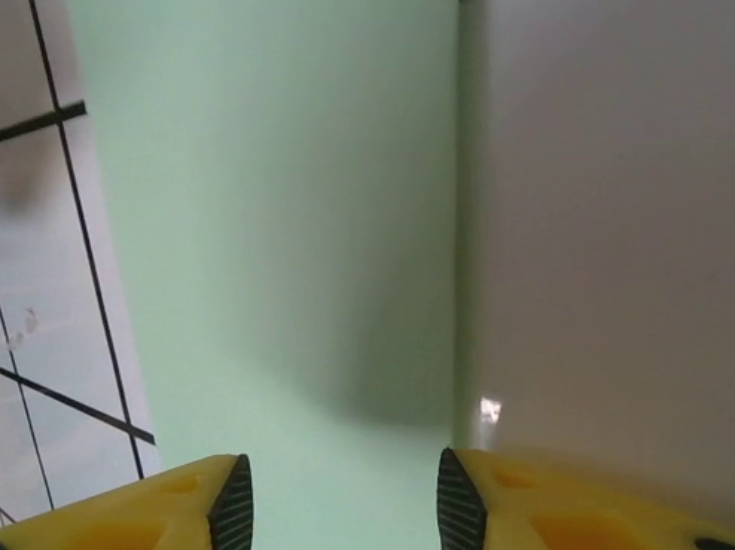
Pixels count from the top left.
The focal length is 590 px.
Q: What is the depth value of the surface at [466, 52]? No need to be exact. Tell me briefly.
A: The surface at [466, 52] sits about 0.08 metres away.
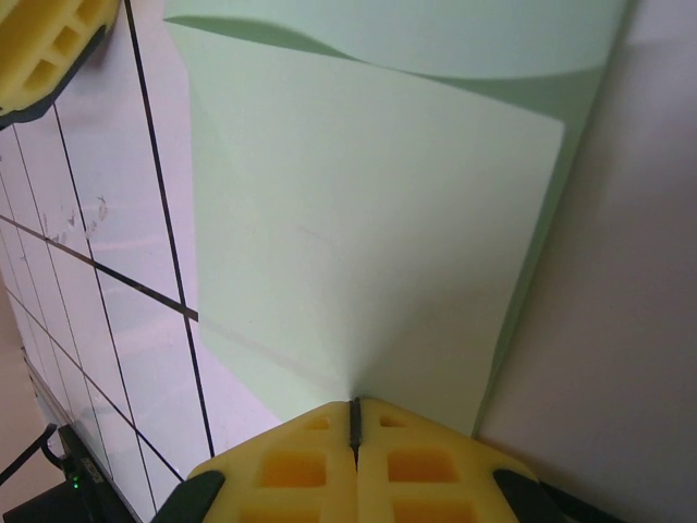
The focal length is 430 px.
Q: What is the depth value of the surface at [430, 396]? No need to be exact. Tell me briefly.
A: The surface at [430, 396] sits about 0.08 metres away.
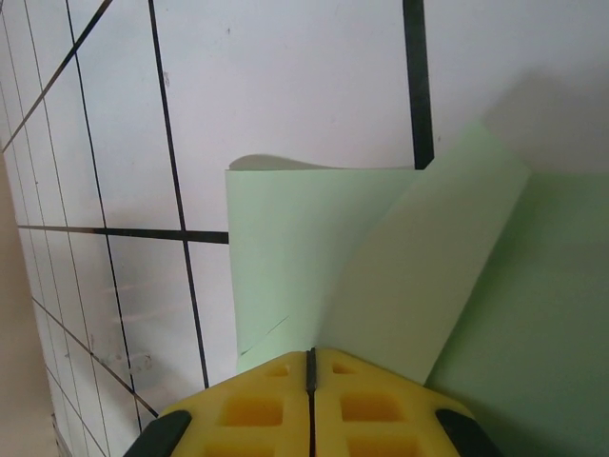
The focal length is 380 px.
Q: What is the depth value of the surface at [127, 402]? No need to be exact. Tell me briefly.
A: The surface at [127, 402] sits about 0.24 metres away.
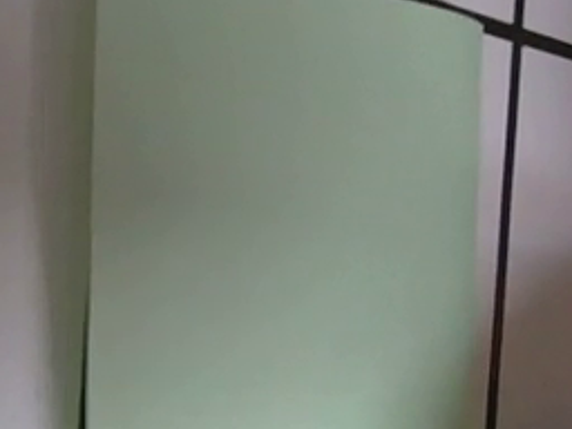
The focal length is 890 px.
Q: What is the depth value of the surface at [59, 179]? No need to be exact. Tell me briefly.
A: The surface at [59, 179] sits about 0.13 metres away.
